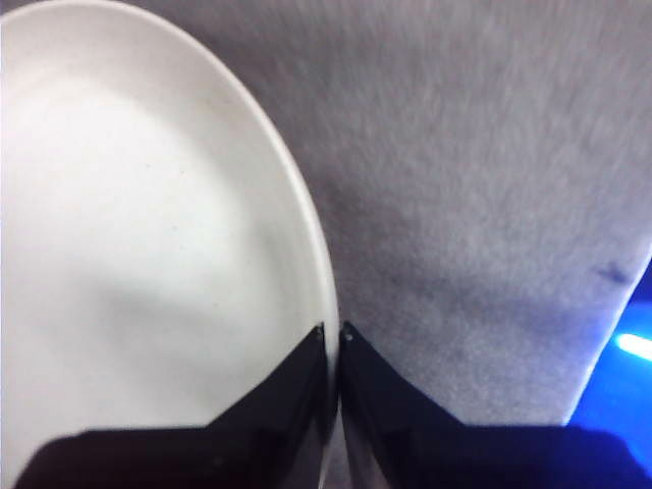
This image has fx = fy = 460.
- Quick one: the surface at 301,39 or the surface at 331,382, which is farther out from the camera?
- The surface at 301,39.
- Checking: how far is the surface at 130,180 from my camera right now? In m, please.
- 0.170m.
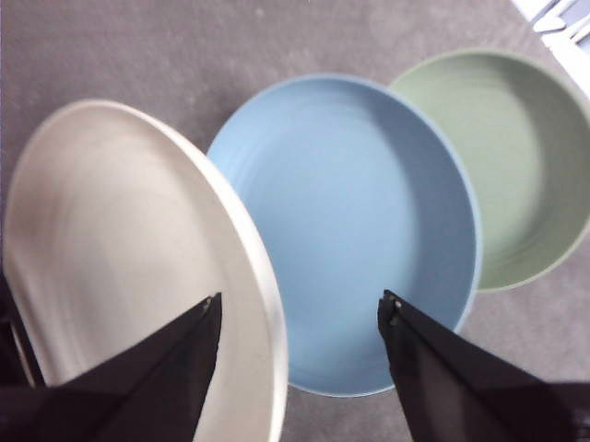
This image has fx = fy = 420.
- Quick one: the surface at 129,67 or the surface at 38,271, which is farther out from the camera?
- The surface at 129,67.
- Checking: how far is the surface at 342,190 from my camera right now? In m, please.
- 0.268m.
